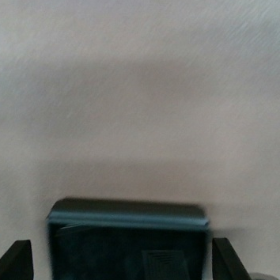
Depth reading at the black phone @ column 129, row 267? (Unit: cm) About 13.6 cm.
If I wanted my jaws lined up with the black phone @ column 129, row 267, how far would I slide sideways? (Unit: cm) Right: 0.5 cm.
